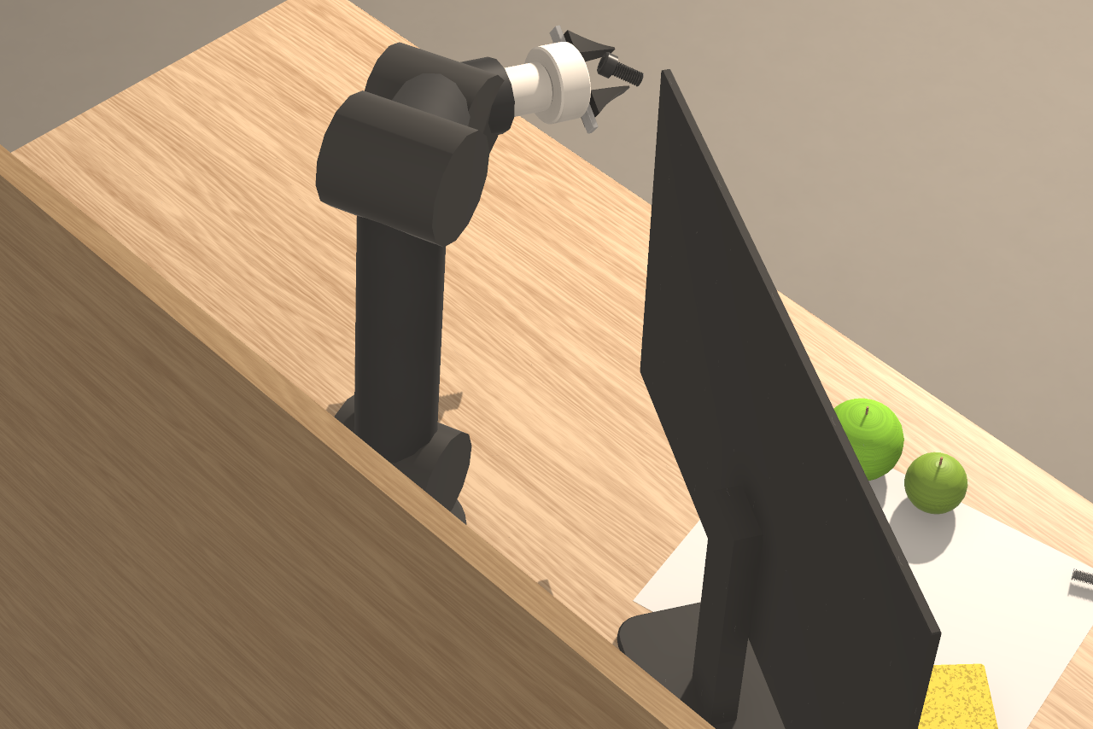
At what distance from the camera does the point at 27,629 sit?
7.336ft

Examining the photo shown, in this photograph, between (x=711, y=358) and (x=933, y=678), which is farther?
(x=933, y=678)

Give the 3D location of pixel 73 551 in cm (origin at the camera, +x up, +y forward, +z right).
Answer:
(-16.9, 198.8, -42.9)

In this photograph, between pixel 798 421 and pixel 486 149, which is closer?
pixel 798 421

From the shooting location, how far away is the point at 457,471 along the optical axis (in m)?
2.058

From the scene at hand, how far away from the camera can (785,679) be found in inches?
71.89

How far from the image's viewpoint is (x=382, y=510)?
4.754 feet

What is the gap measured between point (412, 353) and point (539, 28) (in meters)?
1.956

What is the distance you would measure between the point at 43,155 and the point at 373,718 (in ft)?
3.629

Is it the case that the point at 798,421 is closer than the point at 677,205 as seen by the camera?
Yes

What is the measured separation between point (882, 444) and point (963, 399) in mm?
1084

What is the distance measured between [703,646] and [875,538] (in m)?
0.466

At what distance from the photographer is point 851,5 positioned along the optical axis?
3.847 m

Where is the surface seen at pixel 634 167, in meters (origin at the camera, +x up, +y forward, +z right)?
(0.318, 3.546, 0.141)

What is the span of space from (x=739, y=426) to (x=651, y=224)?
24.9 cm

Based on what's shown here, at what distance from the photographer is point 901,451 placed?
2188mm

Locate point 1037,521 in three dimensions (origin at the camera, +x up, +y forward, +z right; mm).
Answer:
(-156, 2184, 489)

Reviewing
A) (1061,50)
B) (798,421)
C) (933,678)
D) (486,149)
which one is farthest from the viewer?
(1061,50)

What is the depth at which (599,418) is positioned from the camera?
7.438 feet

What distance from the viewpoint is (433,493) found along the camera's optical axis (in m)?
2.017

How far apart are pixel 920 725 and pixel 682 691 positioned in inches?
8.58

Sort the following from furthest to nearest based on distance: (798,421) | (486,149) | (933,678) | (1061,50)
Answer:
(1061,50) → (933,678) → (486,149) → (798,421)

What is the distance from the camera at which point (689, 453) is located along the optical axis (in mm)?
2002
